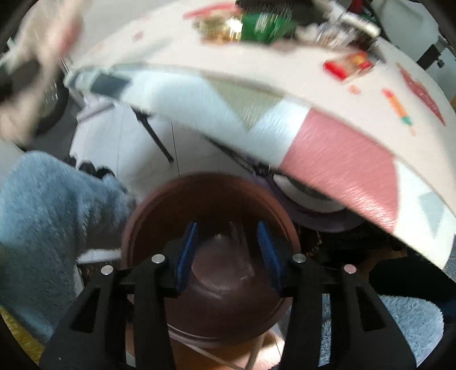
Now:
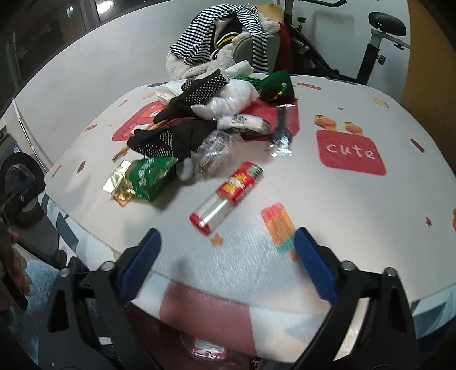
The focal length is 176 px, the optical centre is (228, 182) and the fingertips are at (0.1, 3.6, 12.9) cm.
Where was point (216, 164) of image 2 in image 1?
[339, 41]
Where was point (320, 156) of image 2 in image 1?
[406, 84]
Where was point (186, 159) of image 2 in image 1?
[310, 25]
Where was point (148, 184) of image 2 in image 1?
[271, 29]
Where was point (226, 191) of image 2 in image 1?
[354, 60]
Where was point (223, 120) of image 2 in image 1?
[344, 16]
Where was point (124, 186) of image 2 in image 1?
[229, 29]
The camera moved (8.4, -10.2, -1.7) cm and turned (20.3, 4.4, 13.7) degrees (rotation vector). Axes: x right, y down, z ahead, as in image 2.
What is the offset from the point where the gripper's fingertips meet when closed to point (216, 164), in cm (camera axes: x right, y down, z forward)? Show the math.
Same point in image 1: (339, 41)
Lens distortion: too large to triangulate
Depth ≈ 18.8 cm
Right of the camera = (x - centre x) × depth / focal length = (216 - 228) × 18.8 / 176 = -1.3 cm
Down from the camera = (y - centre y) × depth / focal length = (164 - 182) × 18.8 / 176 = -1.9 cm
Offset = (right, down, depth) - fingertips = (-1.3, -1.9, 18.8) - (0.1, 3.6, 12.9) = (-1.4, -5.5, 5.9) cm
Is that point where the fingertips would close? no
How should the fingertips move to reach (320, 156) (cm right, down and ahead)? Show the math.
Same point in image 1: (406, 84)
Lens distortion: too large to triangulate
Depth ≈ 18.2 cm
Right of the camera ≈ 10.7 cm
Down from the camera ≈ -3.0 cm
Offset = (right, down, depth) - fingertips = (10.7, -3.0, 18.2) - (0.1, 3.6, 12.9) = (10.6, -6.6, 5.3) cm
Is that point where the fingertips would close? no
